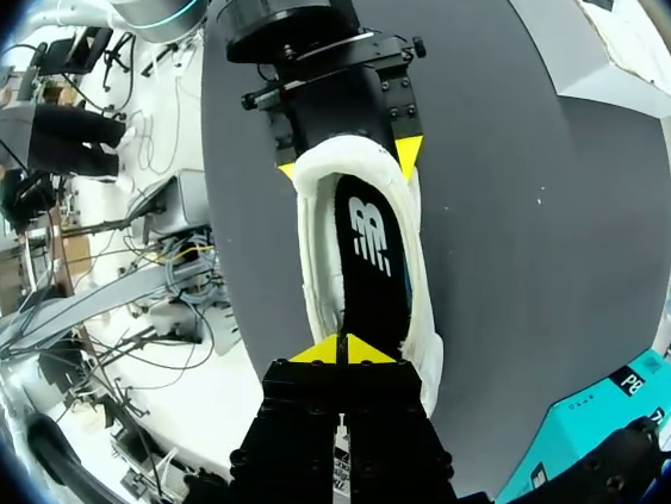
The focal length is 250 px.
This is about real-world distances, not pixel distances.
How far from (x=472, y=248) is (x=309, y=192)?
0.16m

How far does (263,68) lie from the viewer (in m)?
0.22

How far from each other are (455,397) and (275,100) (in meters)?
0.36

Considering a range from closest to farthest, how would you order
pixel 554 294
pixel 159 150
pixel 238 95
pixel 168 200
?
pixel 554 294 < pixel 238 95 < pixel 168 200 < pixel 159 150

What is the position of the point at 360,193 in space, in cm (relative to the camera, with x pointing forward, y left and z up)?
(17.5, -1.8, 4.1)

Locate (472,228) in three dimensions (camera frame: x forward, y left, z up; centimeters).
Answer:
(20.3, -12.3, 2.1)

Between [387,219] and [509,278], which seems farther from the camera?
[509,278]

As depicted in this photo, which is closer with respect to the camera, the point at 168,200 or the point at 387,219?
the point at 387,219

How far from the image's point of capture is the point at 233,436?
5.181ft

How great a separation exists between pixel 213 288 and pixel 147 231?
397mm

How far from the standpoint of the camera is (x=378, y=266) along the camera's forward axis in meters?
0.19

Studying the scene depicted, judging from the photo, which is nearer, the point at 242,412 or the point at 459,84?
the point at 459,84

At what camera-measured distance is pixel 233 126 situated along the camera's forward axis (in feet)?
0.79

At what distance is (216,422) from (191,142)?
208.4 centimetres

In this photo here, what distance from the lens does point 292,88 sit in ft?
0.55

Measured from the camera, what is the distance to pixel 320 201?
0.533ft

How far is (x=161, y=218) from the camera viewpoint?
2.758 ft

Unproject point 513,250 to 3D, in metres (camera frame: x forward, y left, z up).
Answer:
(0.196, -0.168, 0.000)

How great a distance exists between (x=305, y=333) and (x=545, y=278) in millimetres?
265

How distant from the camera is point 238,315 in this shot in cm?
28.7

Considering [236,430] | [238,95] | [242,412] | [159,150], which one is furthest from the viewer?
[236,430]

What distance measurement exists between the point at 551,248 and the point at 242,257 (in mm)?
330

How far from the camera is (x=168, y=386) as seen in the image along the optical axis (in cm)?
168.0
